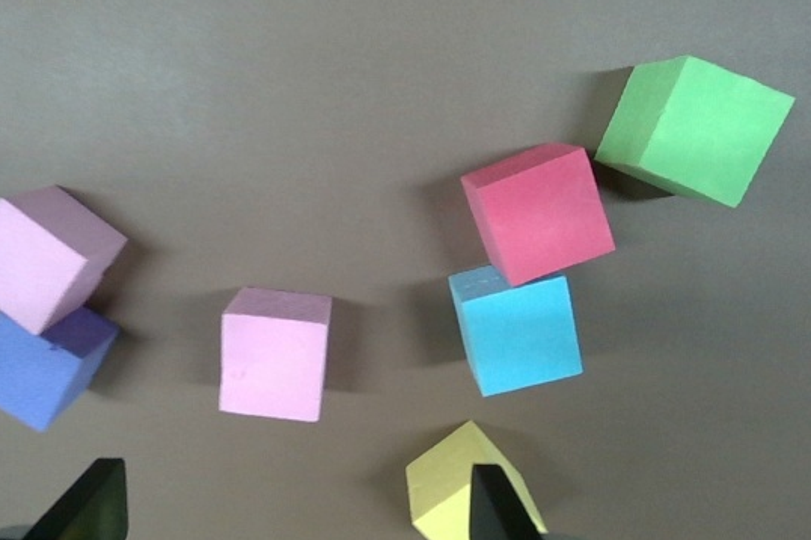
> If the pale pink block at (273, 329) is struck on the side facing toward the light blue block at (517, 329), which way does it get knocked from the camera's view, right or left?
Left.
> If you trim the photo inward from its left edge, which gets cut off first, the light blue block at (517, 329) or the pale pink block at (273, 329)?
The pale pink block.
